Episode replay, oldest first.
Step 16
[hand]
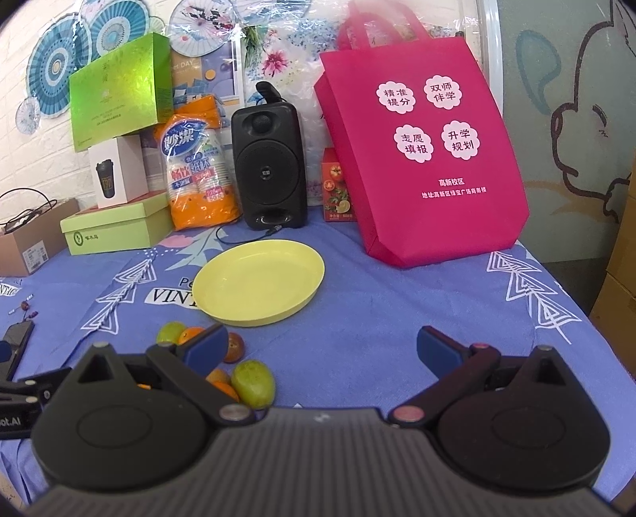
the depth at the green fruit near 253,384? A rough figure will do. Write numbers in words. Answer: Twenty-three centimetres.
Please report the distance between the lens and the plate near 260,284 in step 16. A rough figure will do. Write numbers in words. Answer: Forty-one centimetres.
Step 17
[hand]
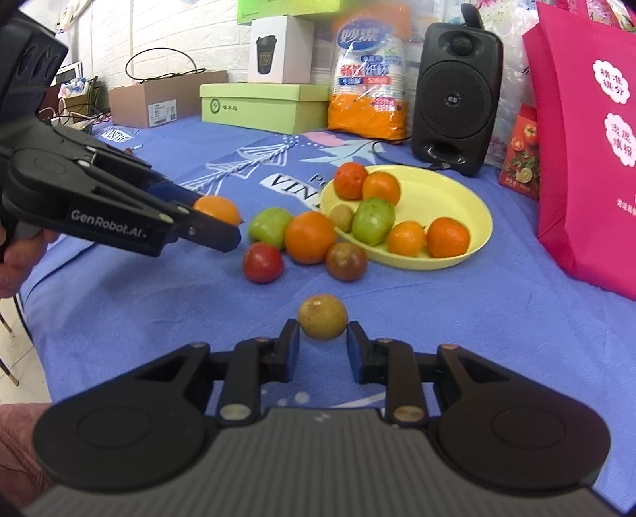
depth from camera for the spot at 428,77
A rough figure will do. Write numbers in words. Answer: Thirty-seven centimetres.
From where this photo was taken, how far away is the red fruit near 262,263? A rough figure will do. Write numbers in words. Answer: Twenty-two centimetres.
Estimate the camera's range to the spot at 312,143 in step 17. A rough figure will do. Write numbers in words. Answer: Forty-seven centimetres.
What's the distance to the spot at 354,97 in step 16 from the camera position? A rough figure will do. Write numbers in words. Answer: Forty-five centimetres.
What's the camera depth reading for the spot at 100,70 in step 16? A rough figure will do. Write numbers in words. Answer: Forty-three centimetres.
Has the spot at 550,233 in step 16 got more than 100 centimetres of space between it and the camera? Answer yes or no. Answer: No.
